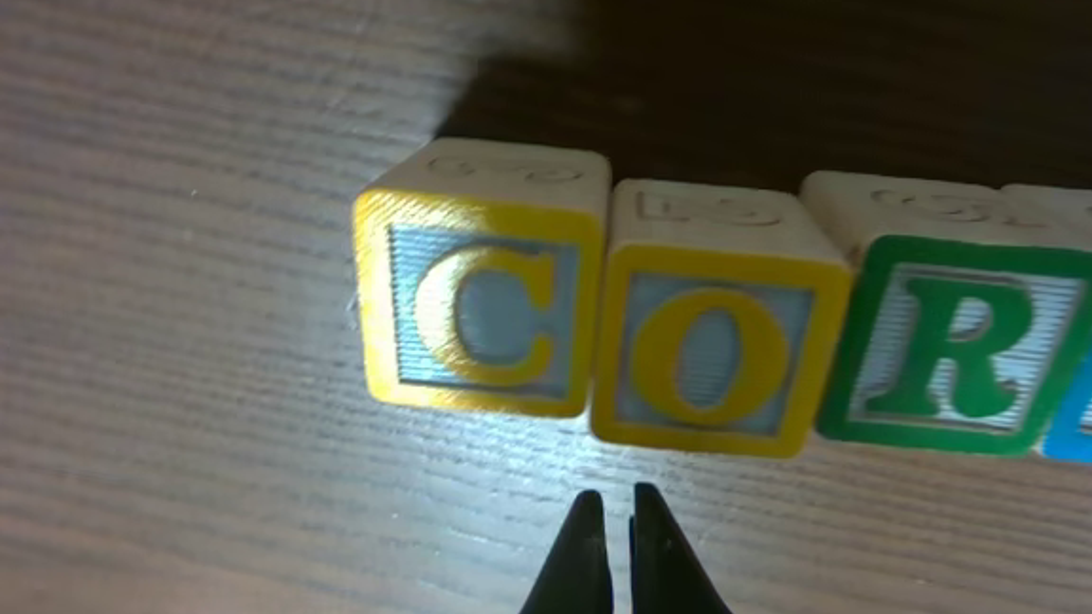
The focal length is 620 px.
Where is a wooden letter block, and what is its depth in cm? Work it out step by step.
Pixel: (482, 216)
Endpoints: (358, 265), (596, 285)
Apparent size = √((596 − 358)² + (285 − 265)²) = 239 px
Real size ≈ 2.9 cm
Depth = focal length × real size / apparent size = 620 × 2.9 / 239 = 7.5 cm
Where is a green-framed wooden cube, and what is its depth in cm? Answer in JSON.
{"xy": [988, 281], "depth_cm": 7.1}
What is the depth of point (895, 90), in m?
0.091
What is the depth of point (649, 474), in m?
0.125
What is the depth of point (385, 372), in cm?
7.9
